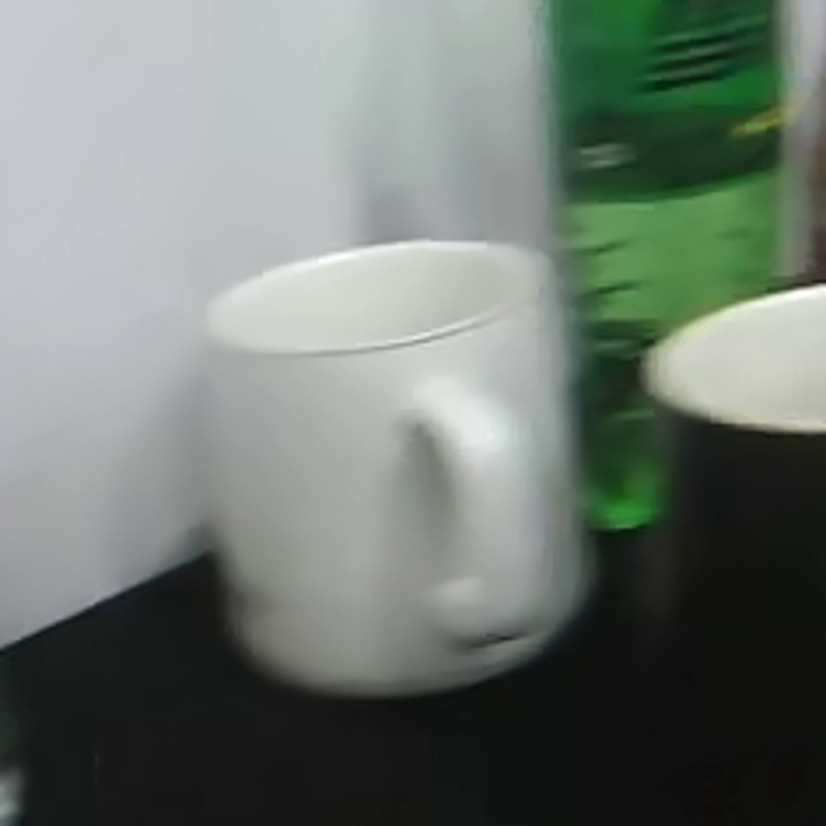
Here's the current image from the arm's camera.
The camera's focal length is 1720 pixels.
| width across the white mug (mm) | 86 |
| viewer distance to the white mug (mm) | 368 |
